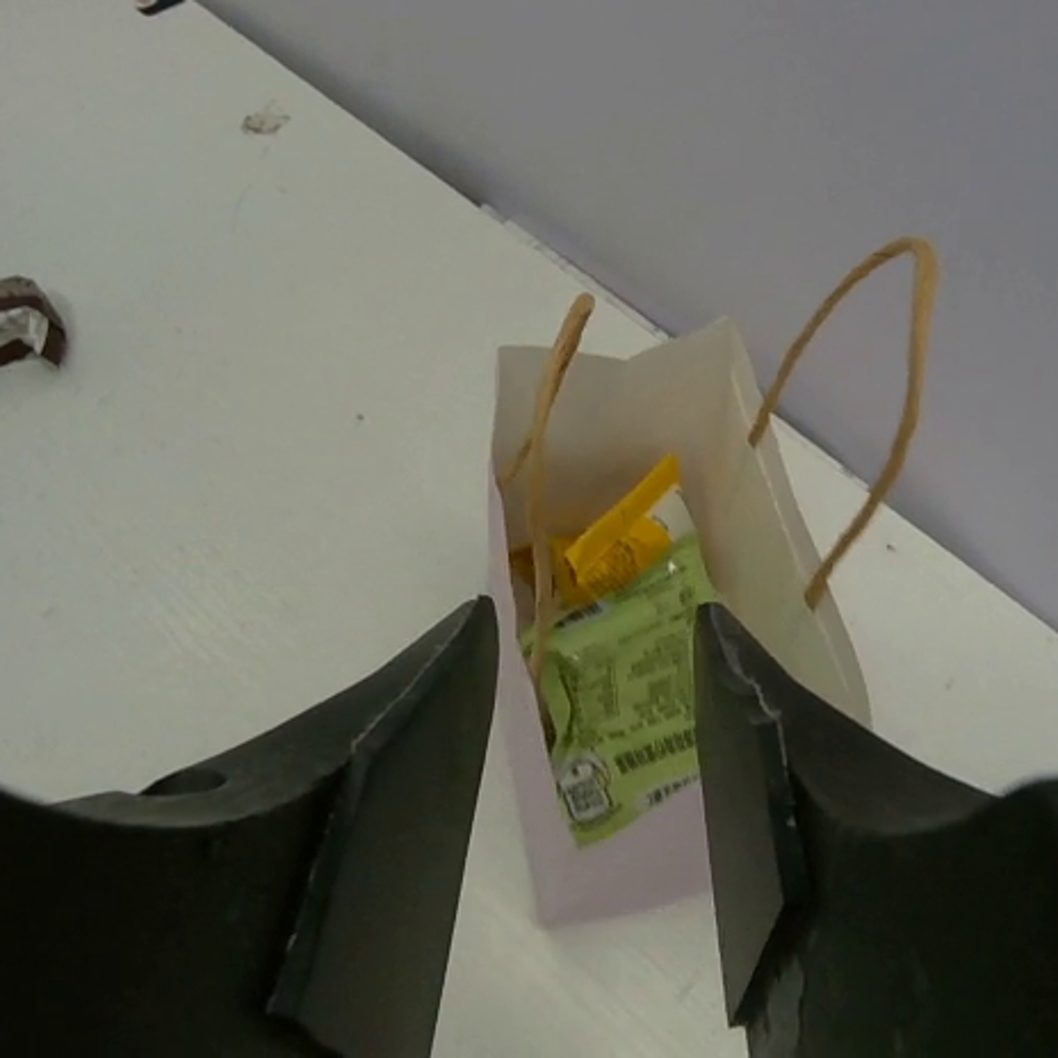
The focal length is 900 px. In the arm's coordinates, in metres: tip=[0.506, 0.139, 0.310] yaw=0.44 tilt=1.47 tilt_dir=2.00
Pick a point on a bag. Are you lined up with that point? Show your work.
Bag: at (582, 420)
Where the gripper would land, going straight down: (541, 916)
Gap right in the image: about 0.001 m
Gap up in the image: about 0.121 m
Image right, in the arm's axes = (cos(yaw), sin(yaw)) = (cos(0.44), sin(0.44)) = (0.905, 0.426)
Image up, in the arm's axes = (-sin(yaw), cos(yaw)) = (-0.426, 0.905)
Move = gap right * image right + gap up * image up = 0.001 * (0.905, 0.426) + 0.121 * (-0.426, 0.905) = (-0.051, 0.110) m
Target = tip + move = (0.506, 0.139) + (-0.051, 0.110) = (0.455, 0.249) m
Length of the move = sqrt((-0.051)^2 + 0.110^2) = 0.121 m
Lined up (within 0.02 m)? 0.121 >= 0.02, so no
